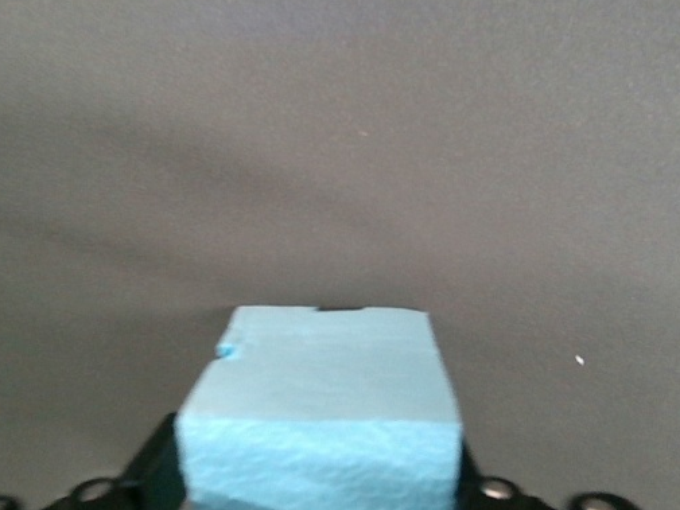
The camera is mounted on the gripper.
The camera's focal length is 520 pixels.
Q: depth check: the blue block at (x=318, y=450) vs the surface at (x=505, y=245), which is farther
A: surface at (x=505, y=245)
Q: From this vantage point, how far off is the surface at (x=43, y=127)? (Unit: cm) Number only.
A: 15.0
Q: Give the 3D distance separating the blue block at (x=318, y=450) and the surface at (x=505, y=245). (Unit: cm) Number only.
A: 8.8
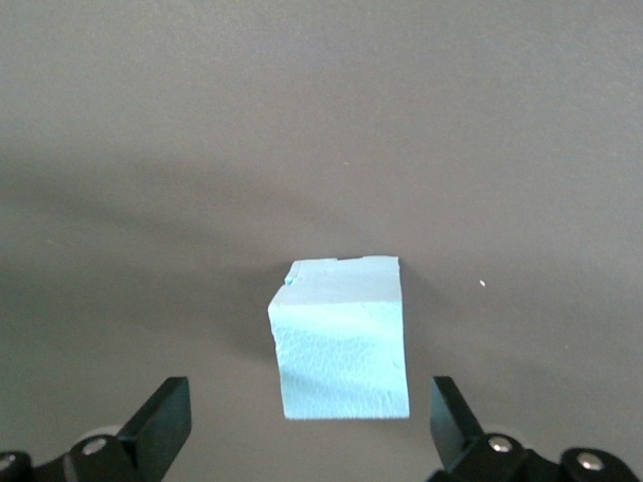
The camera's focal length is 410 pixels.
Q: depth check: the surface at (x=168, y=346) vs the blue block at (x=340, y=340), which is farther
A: surface at (x=168, y=346)
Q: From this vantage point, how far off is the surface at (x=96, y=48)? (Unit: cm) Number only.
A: 21.5
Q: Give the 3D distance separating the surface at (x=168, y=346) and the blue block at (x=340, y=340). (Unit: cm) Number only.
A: 13.3
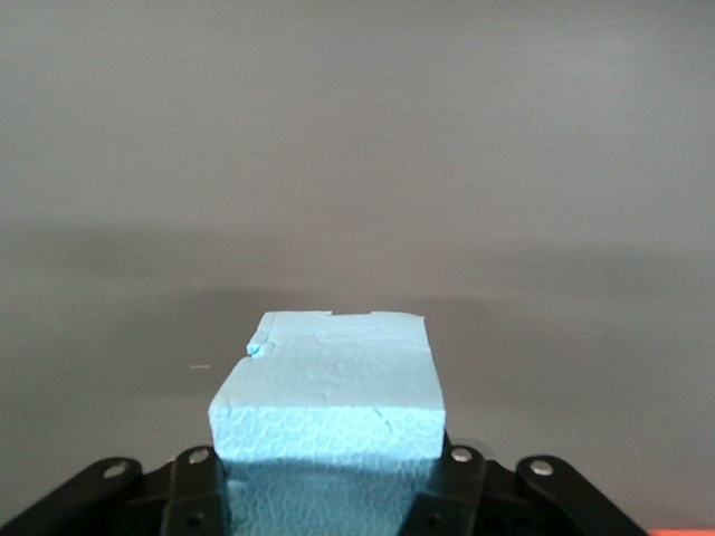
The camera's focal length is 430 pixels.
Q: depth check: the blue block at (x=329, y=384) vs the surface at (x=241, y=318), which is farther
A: surface at (x=241, y=318)
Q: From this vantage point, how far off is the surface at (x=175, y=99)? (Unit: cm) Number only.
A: 25.3
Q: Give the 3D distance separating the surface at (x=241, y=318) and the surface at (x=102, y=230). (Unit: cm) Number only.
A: 10.4
